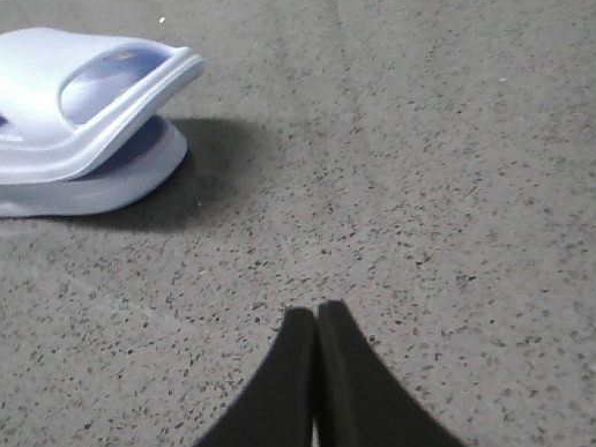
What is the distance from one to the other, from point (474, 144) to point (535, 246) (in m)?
0.075

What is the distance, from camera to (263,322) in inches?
9.50

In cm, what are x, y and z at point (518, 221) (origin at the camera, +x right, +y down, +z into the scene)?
(9.4, -0.1, 24.0)

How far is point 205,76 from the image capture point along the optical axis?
1.419ft

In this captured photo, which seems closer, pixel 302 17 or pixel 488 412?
pixel 488 412

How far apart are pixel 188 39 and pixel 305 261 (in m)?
0.312

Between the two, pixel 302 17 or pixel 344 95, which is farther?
pixel 302 17

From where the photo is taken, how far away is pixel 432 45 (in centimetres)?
36.9

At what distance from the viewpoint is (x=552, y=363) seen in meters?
0.192

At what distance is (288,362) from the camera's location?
0.300 feet

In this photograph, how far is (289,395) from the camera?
0.270ft

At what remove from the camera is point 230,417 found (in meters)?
0.077

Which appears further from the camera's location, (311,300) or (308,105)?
(308,105)

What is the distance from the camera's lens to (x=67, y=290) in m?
0.295

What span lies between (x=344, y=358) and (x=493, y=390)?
120 mm

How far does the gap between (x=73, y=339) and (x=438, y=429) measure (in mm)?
231

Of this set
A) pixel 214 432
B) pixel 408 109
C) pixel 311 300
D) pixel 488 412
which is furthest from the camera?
pixel 408 109

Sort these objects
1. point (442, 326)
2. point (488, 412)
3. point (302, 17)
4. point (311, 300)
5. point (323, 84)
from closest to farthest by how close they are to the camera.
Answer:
point (488, 412) < point (442, 326) < point (311, 300) < point (323, 84) < point (302, 17)

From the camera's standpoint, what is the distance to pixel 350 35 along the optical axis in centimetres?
41.5

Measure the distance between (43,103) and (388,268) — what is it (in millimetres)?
179

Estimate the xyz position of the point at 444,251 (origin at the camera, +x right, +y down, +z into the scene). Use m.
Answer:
(0.062, 0.012, 0.240)

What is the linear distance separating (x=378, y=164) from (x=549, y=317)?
0.122 metres

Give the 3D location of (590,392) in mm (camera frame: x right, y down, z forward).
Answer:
(93, 54, 182)
